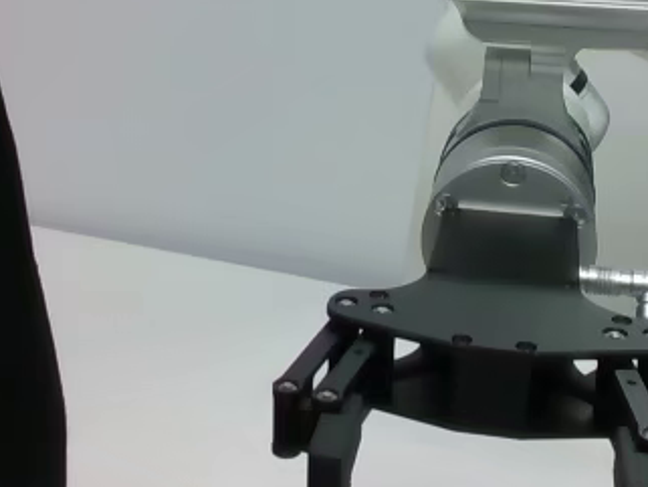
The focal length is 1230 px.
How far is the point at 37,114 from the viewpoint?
2.870ft

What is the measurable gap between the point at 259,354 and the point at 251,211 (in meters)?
0.216

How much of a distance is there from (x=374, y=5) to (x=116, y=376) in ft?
1.129

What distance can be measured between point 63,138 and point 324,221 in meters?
0.196

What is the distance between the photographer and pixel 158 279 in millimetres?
775

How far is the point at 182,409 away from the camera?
23.11 inches

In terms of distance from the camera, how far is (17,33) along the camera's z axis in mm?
863

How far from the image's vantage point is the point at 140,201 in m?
0.882

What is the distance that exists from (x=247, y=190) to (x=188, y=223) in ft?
0.161

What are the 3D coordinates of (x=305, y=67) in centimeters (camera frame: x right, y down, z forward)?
(-1.3, -12.2, 84.6)

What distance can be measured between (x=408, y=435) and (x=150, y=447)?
0.422 feet

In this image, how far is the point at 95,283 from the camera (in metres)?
0.745

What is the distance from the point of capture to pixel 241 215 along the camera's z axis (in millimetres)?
875

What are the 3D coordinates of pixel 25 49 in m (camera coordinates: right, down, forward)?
(-0.211, -0.137, 0.865)

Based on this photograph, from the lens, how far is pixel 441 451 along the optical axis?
58.8 cm

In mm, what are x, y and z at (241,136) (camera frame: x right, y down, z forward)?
(-58, -75, 862)

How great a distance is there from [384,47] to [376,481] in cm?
37.7

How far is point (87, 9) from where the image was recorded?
85.2 cm
